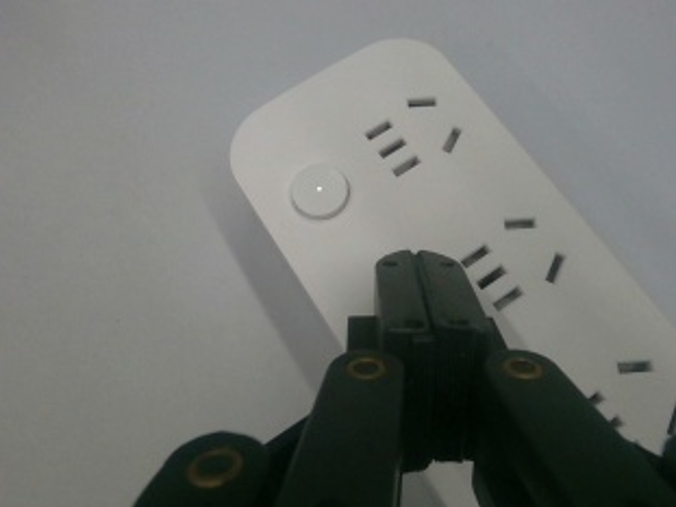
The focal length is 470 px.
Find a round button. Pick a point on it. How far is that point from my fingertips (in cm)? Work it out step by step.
Where the fingertips would meet: pixel (399, 288), depth: about 11.2 cm
Round button: pixel (320, 190), depth: about 11.9 cm
Forward = object depth - fingertip depth = 11.9 - 11.2 = 0.7 cm
Right of the fingertips: about -1.9 cm
Down from the fingertips: about -2.4 cm
Distance = sqrt(forward^2 + right^2 + down^2) = sqrt(0.7^2 + (-1.9)^2 + (-2.4)^2) = 3.1 cm
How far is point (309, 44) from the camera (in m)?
0.171
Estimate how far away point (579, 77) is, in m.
0.165
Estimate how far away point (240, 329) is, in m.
0.142
